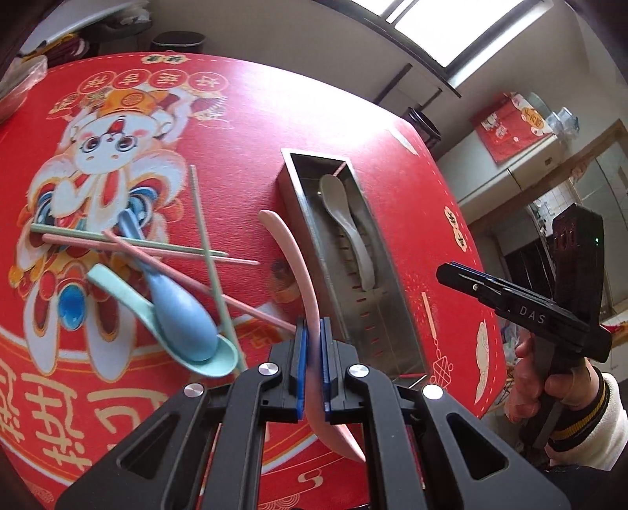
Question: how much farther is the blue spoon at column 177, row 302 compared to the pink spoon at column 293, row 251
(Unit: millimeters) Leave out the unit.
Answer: 33

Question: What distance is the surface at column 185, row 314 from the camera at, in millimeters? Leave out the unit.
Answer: 156

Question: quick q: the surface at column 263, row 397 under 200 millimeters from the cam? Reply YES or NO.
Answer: YES.

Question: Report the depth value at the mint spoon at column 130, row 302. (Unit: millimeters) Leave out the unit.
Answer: 139

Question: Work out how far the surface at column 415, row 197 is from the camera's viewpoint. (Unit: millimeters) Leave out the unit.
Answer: 432

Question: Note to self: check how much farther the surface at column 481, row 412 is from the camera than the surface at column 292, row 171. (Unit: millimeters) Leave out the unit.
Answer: 63

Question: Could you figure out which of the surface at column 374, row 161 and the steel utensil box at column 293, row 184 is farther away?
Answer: surface at column 374, row 161

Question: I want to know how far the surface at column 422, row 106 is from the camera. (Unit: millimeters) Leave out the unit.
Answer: 1302

